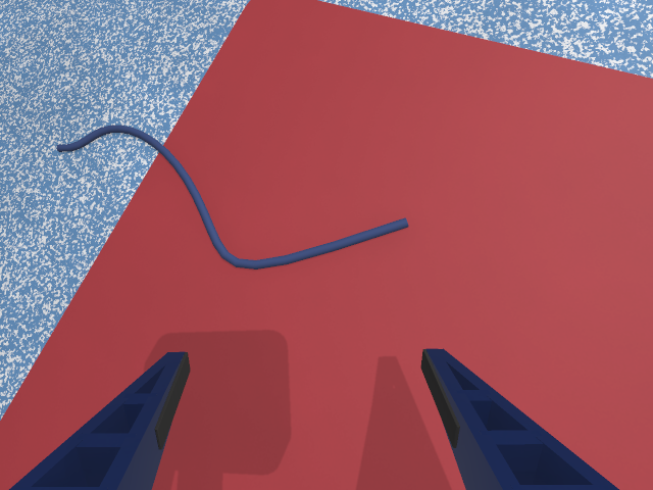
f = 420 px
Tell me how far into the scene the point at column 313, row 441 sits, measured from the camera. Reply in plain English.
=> Estimated at 13.8 centimetres.
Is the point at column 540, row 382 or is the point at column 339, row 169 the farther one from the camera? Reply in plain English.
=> The point at column 339, row 169 sits farther back.
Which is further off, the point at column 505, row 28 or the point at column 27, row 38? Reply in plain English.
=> Probably the point at column 27, row 38.
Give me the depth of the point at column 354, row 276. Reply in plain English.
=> Approximately 15.0 centimetres.
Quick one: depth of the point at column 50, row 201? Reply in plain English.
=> Somewhere near 18.5 centimetres.
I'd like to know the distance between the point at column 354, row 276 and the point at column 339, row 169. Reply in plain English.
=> The distance is about 4.2 centimetres.
